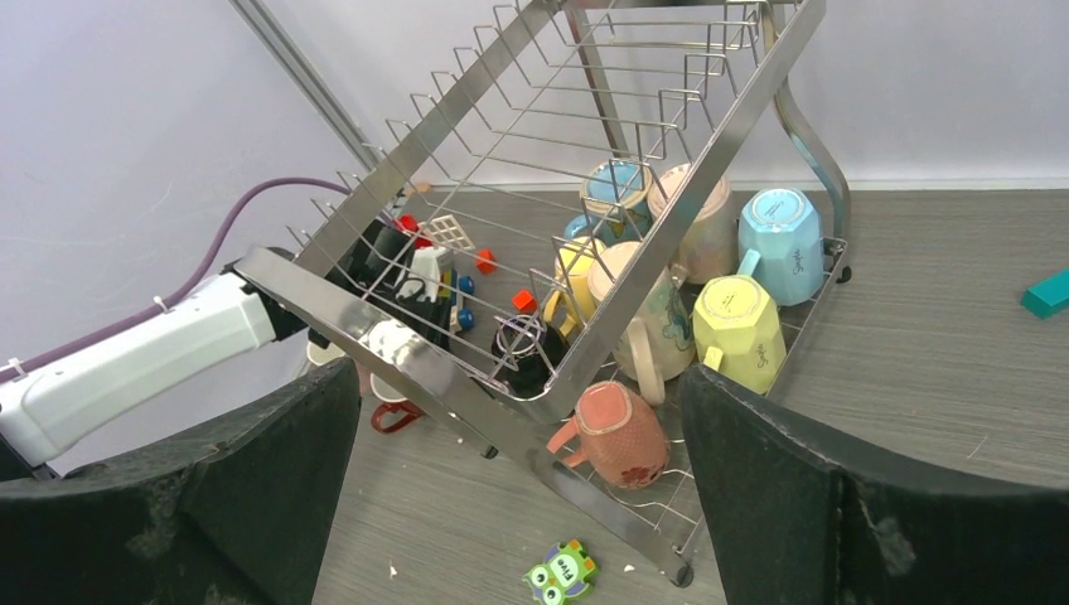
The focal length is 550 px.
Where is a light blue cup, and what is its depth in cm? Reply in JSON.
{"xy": [780, 238], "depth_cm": 51.1}
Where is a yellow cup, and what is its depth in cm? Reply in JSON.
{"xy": [736, 315], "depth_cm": 47.6}
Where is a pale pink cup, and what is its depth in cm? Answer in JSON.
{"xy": [614, 425], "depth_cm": 47.1}
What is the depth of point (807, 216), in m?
0.51
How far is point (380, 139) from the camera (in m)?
1.00
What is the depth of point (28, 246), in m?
0.64
